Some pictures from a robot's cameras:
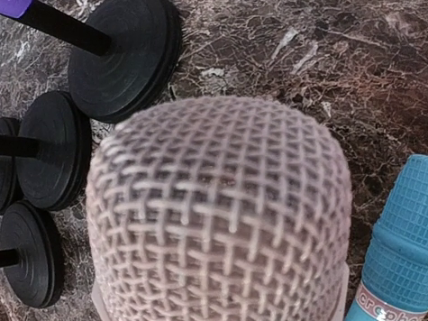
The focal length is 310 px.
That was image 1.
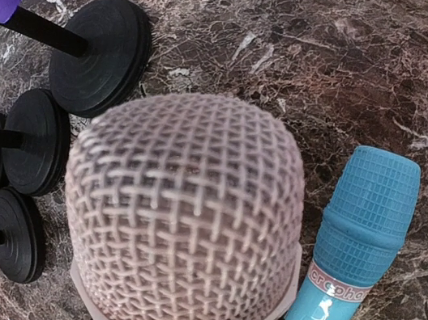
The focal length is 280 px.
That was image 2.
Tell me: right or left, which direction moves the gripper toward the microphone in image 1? right
